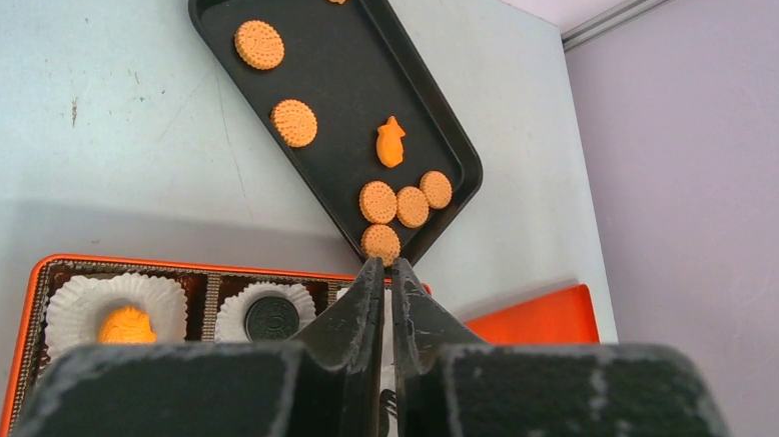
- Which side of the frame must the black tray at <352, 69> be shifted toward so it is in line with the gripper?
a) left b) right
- b) right
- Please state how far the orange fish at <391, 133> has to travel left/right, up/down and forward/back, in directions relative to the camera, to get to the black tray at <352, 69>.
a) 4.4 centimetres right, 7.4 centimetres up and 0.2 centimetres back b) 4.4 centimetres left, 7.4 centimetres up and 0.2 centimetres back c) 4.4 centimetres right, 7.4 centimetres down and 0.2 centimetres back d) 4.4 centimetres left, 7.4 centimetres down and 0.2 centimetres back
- b) 4.4 centimetres left, 7.4 centimetres up and 0.2 centimetres back
